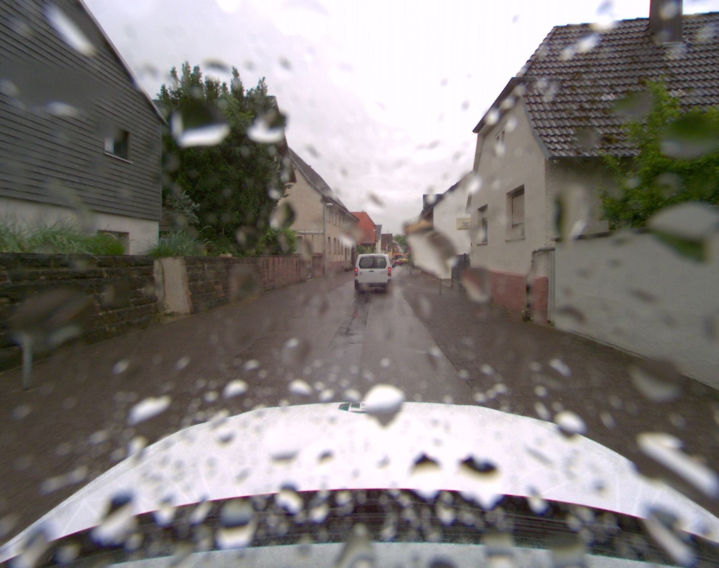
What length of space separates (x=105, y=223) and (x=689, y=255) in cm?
1049

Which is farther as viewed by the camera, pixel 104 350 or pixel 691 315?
pixel 104 350

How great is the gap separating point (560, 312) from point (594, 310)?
129cm

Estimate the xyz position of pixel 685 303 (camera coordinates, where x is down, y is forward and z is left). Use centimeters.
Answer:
(22, 449, -388)

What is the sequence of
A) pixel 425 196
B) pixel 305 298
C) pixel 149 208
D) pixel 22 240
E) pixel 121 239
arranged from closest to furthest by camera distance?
1. pixel 22 240
2. pixel 121 239
3. pixel 149 208
4. pixel 305 298
5. pixel 425 196

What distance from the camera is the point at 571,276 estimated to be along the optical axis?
23.6 ft

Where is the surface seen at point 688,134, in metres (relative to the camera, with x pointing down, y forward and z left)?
(-2.35, 5.83, -5.24)

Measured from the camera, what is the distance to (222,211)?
41.5 ft

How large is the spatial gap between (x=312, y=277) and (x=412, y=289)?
1253 cm

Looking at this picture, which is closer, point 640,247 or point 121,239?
point 640,247

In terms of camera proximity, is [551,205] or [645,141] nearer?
[645,141]

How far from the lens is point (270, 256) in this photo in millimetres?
16286

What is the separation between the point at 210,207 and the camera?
12538 millimetres

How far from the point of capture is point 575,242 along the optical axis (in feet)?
22.8

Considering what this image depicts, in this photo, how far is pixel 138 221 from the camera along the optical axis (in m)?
9.65

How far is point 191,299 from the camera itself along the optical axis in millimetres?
9576

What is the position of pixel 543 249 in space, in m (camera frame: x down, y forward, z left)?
(-0.75, 8.17, -3.99)

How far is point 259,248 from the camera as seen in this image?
657 inches

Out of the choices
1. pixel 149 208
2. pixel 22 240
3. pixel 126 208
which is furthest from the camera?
pixel 149 208

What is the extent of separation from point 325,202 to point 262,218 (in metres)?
20.8

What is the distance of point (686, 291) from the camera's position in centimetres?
444

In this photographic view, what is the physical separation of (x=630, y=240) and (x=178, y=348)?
7066 mm

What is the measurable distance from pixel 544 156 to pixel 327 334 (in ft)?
19.8
